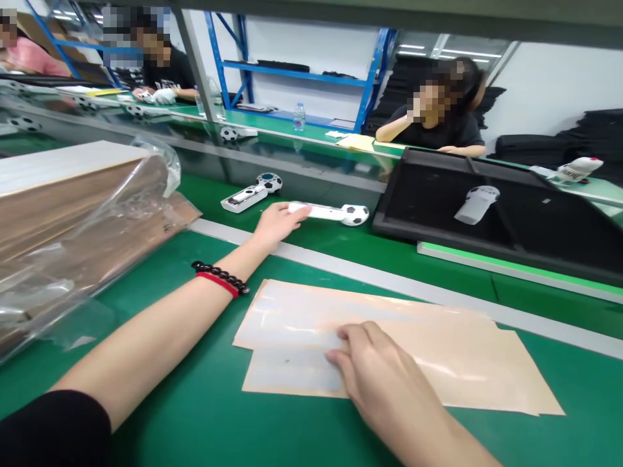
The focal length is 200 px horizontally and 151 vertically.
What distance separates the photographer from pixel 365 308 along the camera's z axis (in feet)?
0.925

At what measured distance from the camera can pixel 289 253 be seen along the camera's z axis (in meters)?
0.358

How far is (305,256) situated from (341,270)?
0.234 ft

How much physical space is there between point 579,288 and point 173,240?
750 mm

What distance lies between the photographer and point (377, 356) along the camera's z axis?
180mm

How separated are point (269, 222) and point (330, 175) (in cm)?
44.1

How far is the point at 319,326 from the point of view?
0.262 m

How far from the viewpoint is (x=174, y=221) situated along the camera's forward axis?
37.0cm

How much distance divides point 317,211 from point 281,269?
14.7 cm

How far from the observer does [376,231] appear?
40.2 centimetres

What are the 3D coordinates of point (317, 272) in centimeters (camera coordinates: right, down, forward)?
(1.0, 8.6, 33.4)

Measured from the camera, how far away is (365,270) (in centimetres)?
34.2

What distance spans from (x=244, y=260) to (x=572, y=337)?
483 millimetres

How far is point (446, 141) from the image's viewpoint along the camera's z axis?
103.0 cm

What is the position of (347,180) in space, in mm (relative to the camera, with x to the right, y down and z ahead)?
(125, -239, 678)

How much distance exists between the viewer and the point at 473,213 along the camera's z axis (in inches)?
16.43

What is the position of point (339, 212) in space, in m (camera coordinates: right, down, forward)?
(0.055, -0.054, 0.393)
